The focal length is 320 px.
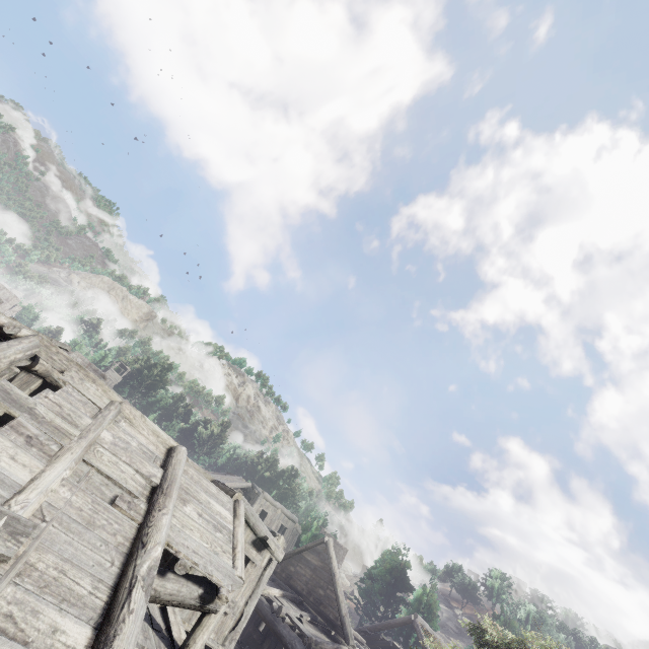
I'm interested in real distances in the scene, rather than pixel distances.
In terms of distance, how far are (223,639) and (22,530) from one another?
7.61 metres

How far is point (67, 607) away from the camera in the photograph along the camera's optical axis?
14.4 ft

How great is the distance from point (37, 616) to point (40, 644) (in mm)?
320

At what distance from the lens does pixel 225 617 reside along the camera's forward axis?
9211mm

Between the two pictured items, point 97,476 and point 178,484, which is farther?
point 178,484

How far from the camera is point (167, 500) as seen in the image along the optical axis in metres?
7.02

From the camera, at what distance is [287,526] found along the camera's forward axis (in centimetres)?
2822

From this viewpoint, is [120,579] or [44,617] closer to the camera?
[44,617]

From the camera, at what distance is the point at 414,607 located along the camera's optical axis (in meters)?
29.3

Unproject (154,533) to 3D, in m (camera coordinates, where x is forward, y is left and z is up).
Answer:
(6.07, 3.18, -3.91)

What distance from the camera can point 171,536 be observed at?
22.1 feet

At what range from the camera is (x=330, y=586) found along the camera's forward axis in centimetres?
1644

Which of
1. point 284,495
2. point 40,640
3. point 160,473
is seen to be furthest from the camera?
point 284,495

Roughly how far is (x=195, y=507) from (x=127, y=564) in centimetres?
275

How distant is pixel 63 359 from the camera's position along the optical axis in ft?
27.0

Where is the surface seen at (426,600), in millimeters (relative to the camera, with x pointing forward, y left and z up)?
(30078, -9446, -25613)

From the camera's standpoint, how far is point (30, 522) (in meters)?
4.68

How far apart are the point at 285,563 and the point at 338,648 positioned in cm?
703

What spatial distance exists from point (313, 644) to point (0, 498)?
1345 centimetres

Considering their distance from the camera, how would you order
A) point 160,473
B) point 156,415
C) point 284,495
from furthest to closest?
point 284,495 > point 156,415 > point 160,473

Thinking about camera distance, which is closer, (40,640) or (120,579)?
(40,640)

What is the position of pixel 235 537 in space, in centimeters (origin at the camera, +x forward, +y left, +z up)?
(845, 231, -556)

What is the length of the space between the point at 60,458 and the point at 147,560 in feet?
8.02
